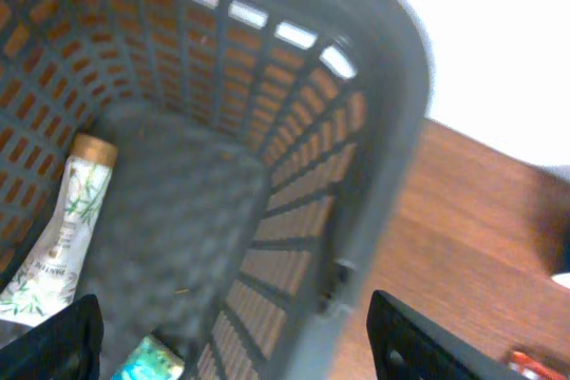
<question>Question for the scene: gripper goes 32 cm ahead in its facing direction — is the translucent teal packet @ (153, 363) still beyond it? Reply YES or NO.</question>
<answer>NO</answer>
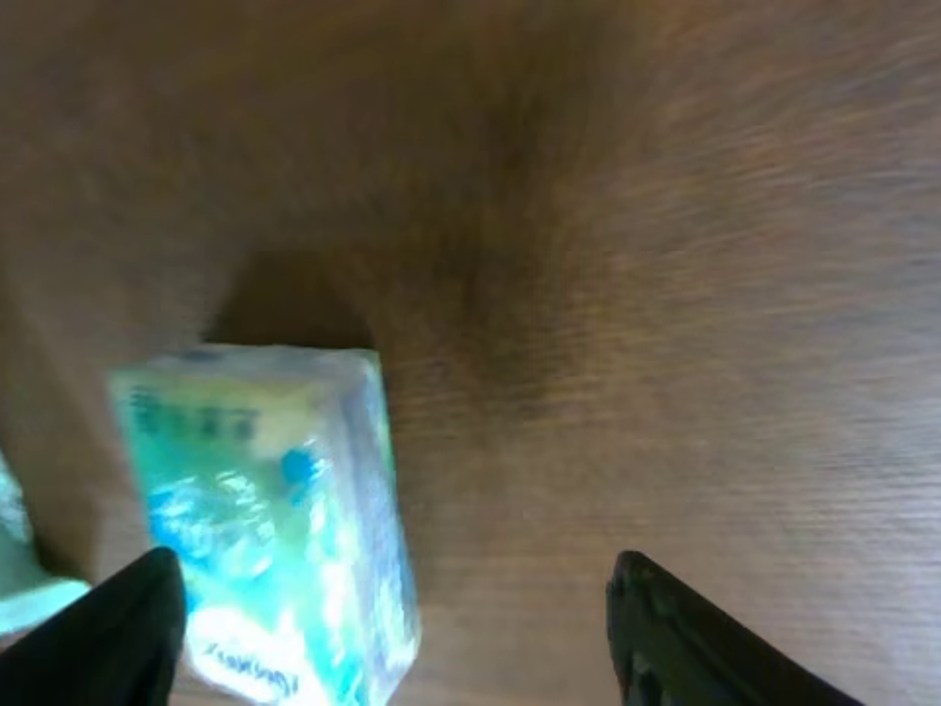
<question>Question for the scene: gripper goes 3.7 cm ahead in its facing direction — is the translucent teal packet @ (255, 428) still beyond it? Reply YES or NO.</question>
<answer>NO</answer>
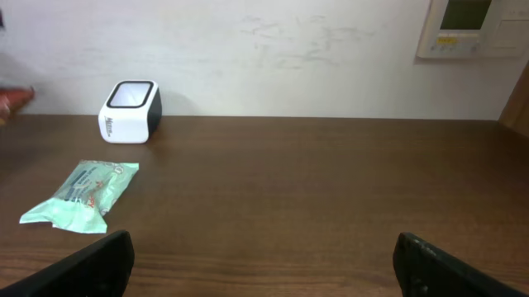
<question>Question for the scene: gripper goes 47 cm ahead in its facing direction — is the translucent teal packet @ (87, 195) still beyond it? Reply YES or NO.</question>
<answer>NO</answer>
